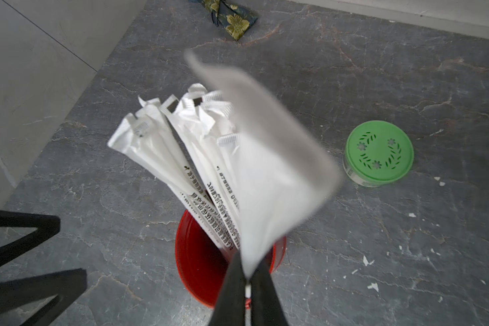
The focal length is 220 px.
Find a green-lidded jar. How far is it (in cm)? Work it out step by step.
Pixel: (379, 151)
Edge pixels: (378, 120), (378, 186)
Apparent size = 186 - 120 = 66 px
Physical size ≈ 7.0 cm
Distance from the camera = focal length × physical size / apparent size = 220 × 7.0 / 66 = 23.3 cm
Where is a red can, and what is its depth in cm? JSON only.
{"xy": [196, 259], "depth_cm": 22.6}
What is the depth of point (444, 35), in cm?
32.2
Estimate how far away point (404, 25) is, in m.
0.343
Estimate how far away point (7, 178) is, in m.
0.478
